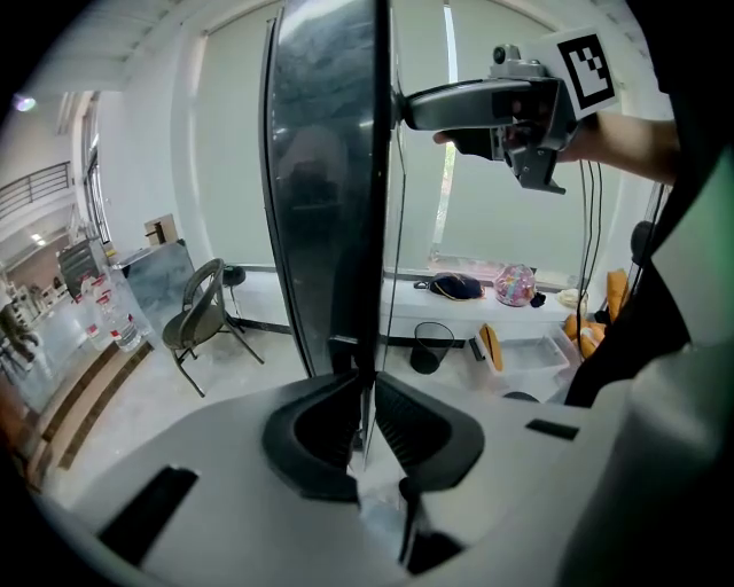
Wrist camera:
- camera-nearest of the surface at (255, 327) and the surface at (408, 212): The surface at (408, 212)
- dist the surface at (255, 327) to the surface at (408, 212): 135.0 cm
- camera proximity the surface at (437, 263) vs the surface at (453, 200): The surface at (453, 200)
